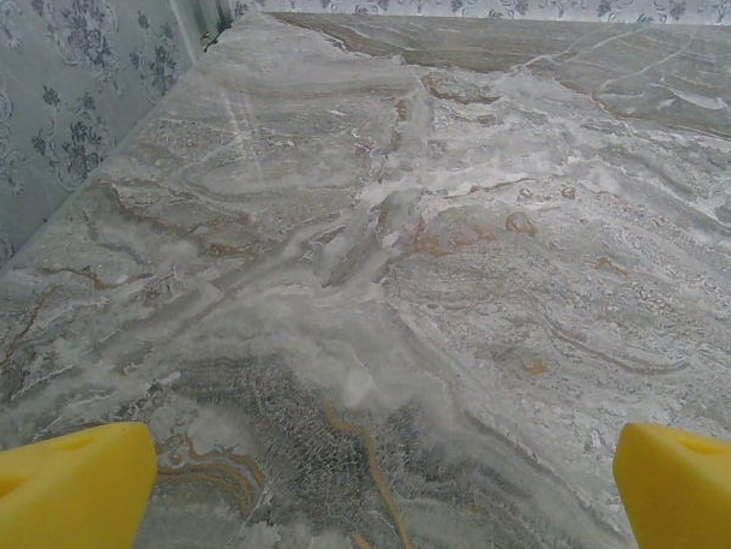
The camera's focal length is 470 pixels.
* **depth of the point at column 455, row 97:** 0.291 m
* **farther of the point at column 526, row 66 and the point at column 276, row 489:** the point at column 526, row 66
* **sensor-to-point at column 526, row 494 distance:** 0.146 m
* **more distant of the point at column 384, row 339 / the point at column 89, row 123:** the point at column 89, row 123
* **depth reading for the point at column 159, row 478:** 0.159 m
